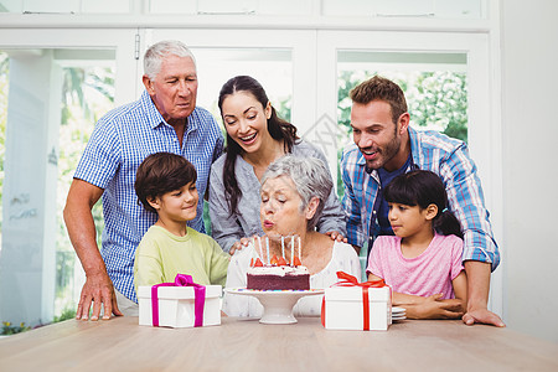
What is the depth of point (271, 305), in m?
2.016
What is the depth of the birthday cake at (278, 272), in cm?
200.0
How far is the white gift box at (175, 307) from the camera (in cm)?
191.4
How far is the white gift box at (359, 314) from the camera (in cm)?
185.3
